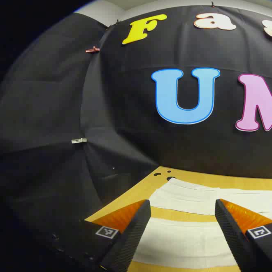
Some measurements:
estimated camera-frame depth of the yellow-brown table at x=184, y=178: 641 mm
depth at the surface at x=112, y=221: 97 mm
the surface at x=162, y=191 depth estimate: 542 mm
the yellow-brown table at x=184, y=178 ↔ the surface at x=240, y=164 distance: 313 mm
